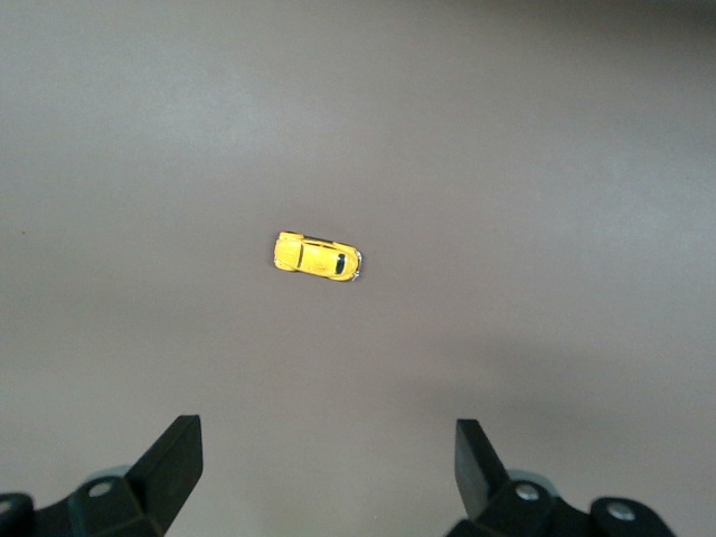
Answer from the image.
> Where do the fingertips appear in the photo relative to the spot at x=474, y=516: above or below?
above
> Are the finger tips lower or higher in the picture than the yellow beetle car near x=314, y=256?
lower
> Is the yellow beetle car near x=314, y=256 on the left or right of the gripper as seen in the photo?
left
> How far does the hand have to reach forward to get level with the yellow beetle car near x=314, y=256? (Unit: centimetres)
37.0 cm
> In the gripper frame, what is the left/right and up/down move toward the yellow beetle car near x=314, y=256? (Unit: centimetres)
left by 4.1 cm, then up by 3.4 cm
